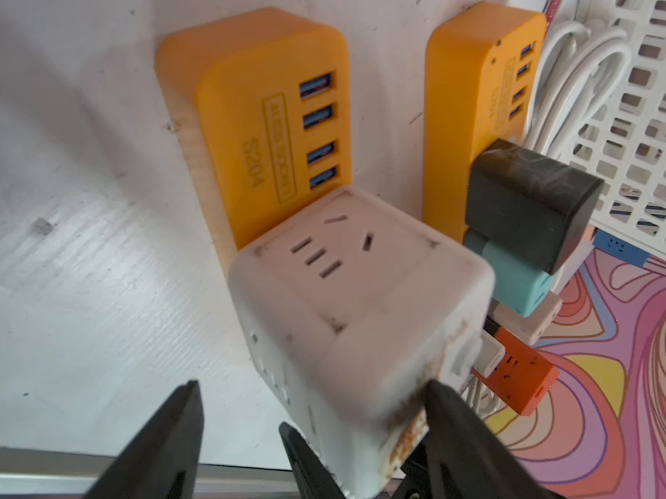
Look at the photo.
sideways and up-down TCP shift to the yellow USB strip at (272, 116) - 11 mm left / 61 mm up
remaining TCP advance to the yellow USB strip at (272, 116) - 40 mm
